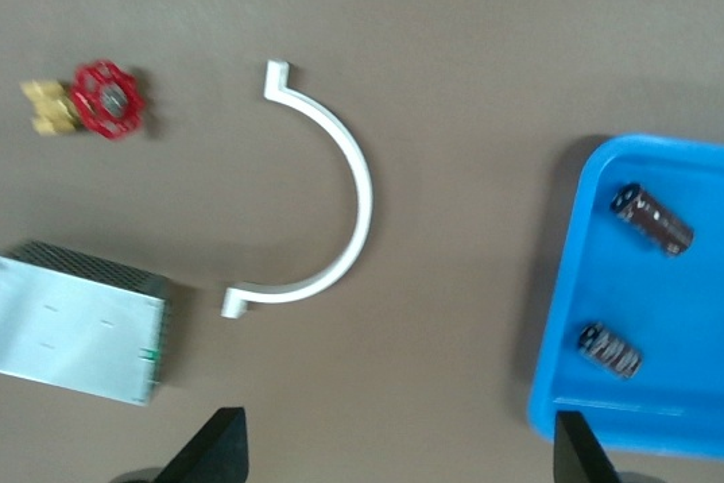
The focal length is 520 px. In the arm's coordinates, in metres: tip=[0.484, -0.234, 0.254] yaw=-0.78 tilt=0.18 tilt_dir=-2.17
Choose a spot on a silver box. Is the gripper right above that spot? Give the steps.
Silver box: pixel (82, 319)
Going straight down, the gripper lands at: (408, 231)
Gap right in the picture ≈ -0.246 m
Gap up in the picture ≈ -0.052 m
Picture right, in the arm's axes = (cos(yaw), sin(yaw)) = (cos(-0.78), sin(-0.78)) = (0.711, -0.703)
Picture up, in the arm's axes = (-sin(yaw), cos(yaw)) = (0.703, 0.711)
Move = gap right * picture right + gap up * picture up = -0.246 * (0.711, -0.703) + (-0.052) * (0.703, 0.711) = (-0.211, 0.136) m
New position = tip + move = (0.484, -0.234) + (-0.211, 0.136) = (0.273, -0.098) m
Distance to move = sqrt((-0.211)^2 + 0.136^2) = 0.251 m
Lined up (within 0.02 m)? 0.251 >= 0.02, so no
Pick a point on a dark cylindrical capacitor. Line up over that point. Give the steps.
Dark cylindrical capacitor: pixel (637, 207)
Going straight down, the gripper lands at: (408, 231)
Gap right in the picture ≈ 0.171 m
Gap up in the picture ≈ 0.022 m
Picture right, in the arm's axes = (cos(yaw), sin(yaw)) = (cos(-0.78), sin(-0.78)) = (0.711, -0.703)
Picture up, in the arm's axes = (-sin(yaw), cos(yaw)) = (0.703, 0.711)
Move = gap right * picture right + gap up * picture up = 0.171 * (0.711, -0.703) + 0.022 * (0.703, 0.711) = (0.137, -0.105) m
New position = tip + move = (0.484, -0.234) + (0.137, -0.105) = (0.621, -0.339) m
Distance to move = sqrt(0.137^2 + (-0.105)^2) = 0.173 m
Lined up before the move (within 0.02 m)? 0.173 >= 0.02, so no
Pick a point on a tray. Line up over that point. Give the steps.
Tray: pixel (700, 397)
Going straight down, the gripper lands at: (408, 231)
Gap right in the picture ≈ 0.259 m
Gap up in the picture ≈ -0.161 m
Picture right, in the arm's axes = (cos(yaw), sin(yaw)) = (cos(-0.78), sin(-0.78)) = (0.711, -0.703)
Picture up, in the arm's axes = (-sin(yaw), cos(yaw)) = (0.703, 0.711)
Move = gap right * picture right + gap up * picture up = 0.259 * (0.711, -0.703) + (-0.161) * (0.703, 0.711) = (0.071, -0.297) m
New position = tip + move = (0.484, -0.234) + (0.071, -0.297) = (0.555, -0.531) m
Distance to move = sqrt(0.071^2 + (-0.297)^2) = 0.305 m
Lined up before the move (within 0.02 m)? 0.305 >= 0.02, so no
